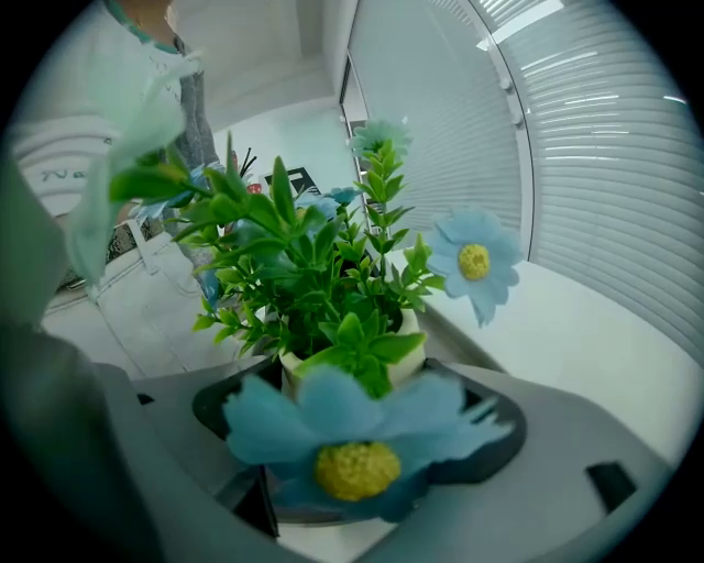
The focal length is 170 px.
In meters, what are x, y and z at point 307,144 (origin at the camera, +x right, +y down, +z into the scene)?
(-0.572, -1.717, 1.764)

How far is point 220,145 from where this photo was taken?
5.222 feet

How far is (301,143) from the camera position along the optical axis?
1.751 meters

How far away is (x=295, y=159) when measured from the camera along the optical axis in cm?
183.0

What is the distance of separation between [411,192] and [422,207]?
13.1 cm

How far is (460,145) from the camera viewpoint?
1.405 feet

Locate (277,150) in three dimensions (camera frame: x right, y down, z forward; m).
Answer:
(-0.968, -1.672, 1.750)

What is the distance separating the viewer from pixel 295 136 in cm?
170.5

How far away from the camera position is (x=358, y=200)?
2.117 meters

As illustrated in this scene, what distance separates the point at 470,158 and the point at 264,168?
2351 mm

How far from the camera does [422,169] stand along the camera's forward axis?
0.690 metres

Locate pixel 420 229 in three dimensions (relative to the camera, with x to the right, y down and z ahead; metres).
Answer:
(0.393, -0.281, 0.894)

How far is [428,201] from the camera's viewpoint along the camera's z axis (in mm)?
746

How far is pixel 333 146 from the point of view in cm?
180.8

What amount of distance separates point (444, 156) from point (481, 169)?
19.1cm
